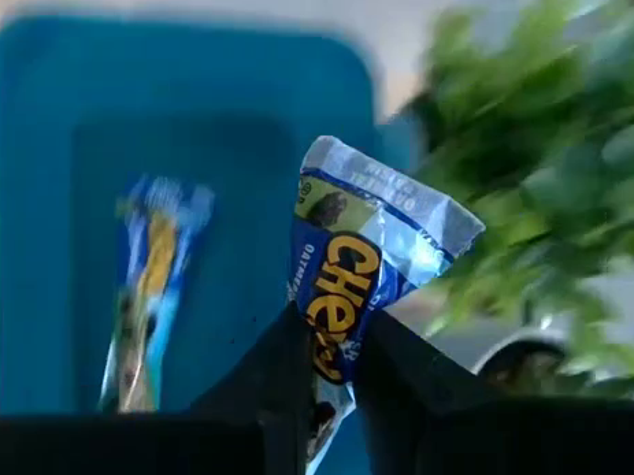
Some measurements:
Query: Report the depth value at the blue-wrapped granola bar at pixel 367,260. In cm, please. Digits only.
Result: 8.5
Query: Camera-to-pixel 212,171 range (cm)? Digits only.
Result: 20.9
Query: How far off is pixel 175,156 from whoever took this picture (cm)? Digits only.
Result: 20.3
Query: I want to know how far pixel 392,65 is from the camera. In cm, please. Digits only.
Result: 24.2
Query: If I drew a straight line from the blue-wrapped granola bar at pixel 367,260 to pixel 500,262, how long would it be (cm)? Digits only.
Result: 6.5
